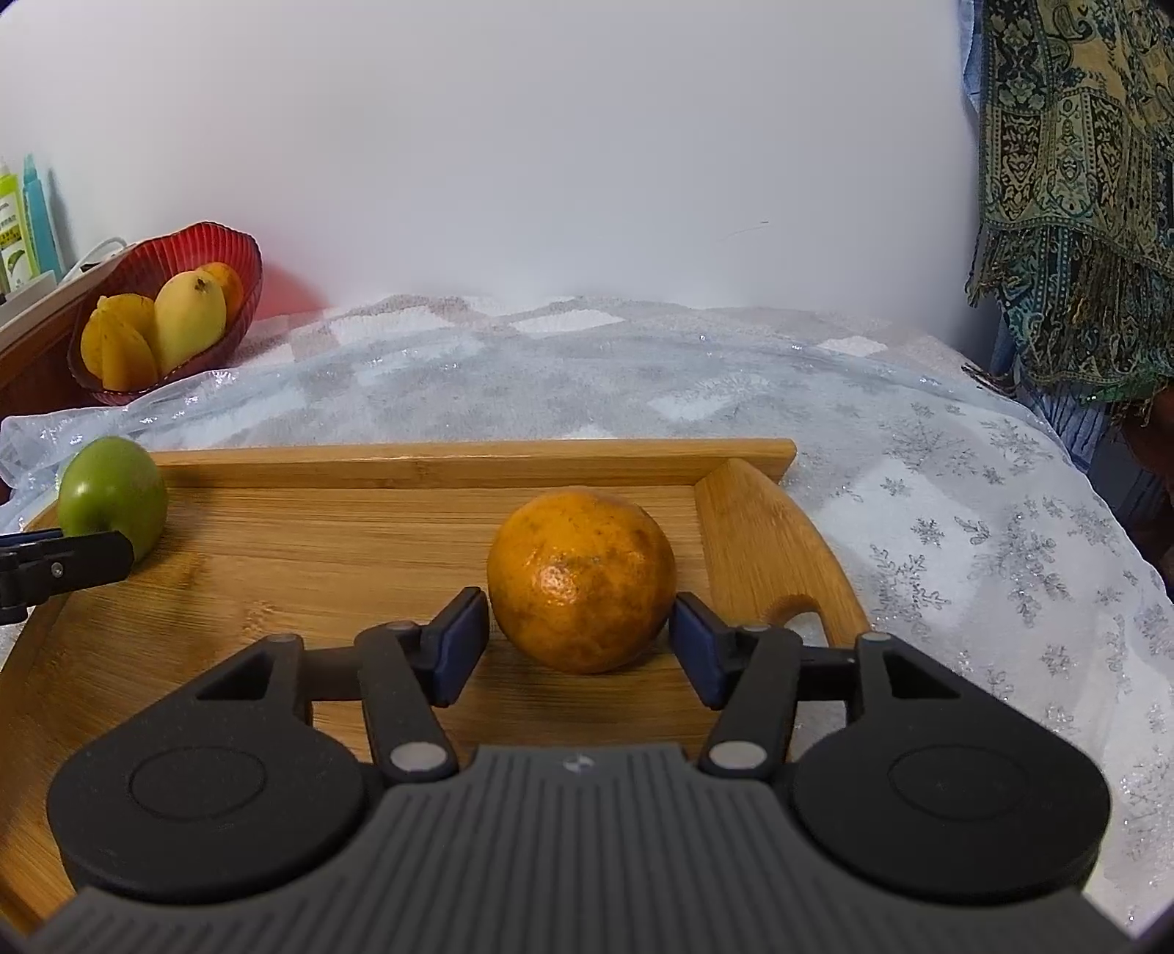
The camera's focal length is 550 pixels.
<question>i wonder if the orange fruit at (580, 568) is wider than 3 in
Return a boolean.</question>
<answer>false</answer>
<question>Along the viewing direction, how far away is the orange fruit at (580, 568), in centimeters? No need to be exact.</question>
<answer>13</answer>
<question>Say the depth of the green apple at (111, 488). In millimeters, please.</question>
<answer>172</answer>
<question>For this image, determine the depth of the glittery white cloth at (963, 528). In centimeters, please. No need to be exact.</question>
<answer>21</answer>
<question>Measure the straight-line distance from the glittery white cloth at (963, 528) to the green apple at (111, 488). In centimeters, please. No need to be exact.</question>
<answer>39</answer>
